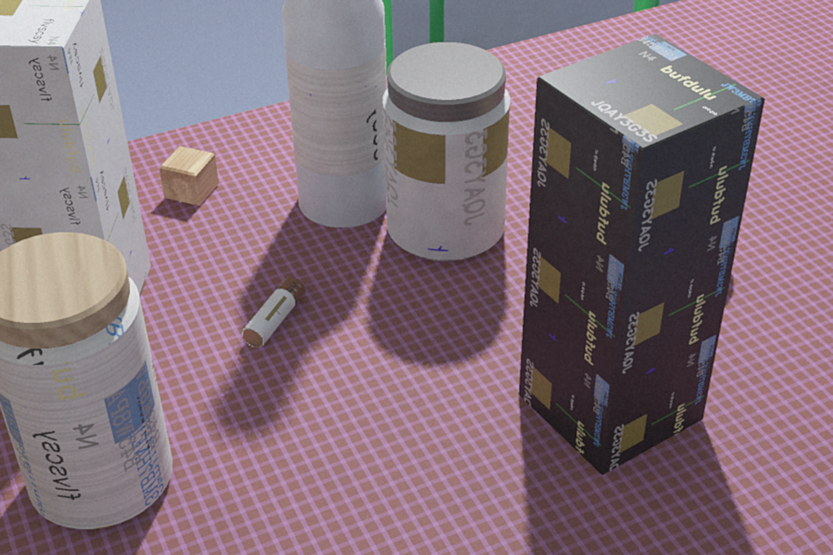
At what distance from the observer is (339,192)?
77.9cm

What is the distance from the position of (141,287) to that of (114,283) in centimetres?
20.5

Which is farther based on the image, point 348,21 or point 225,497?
point 348,21

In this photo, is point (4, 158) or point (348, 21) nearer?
point (4, 158)

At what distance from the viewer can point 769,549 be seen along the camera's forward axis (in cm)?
59.8

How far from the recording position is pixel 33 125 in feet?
2.055

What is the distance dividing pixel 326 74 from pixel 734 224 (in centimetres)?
26.6

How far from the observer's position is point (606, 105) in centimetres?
53.2

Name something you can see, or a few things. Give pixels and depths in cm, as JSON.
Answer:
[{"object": "cube", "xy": [189, 175], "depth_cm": 80.1}, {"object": "box", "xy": [632, 243], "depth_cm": 53.8}]

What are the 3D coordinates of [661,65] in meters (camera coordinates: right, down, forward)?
(0.109, -0.095, 0.557)

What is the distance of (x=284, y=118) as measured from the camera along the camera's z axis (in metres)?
0.897

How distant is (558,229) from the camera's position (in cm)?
58.3

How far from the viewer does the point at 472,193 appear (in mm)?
733

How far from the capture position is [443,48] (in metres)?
0.738

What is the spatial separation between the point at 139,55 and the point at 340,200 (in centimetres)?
166.6

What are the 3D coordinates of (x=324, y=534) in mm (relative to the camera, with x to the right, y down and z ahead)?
(-45, 125, 608)

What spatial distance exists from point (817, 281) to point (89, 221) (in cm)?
42.5

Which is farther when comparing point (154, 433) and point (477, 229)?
point (477, 229)
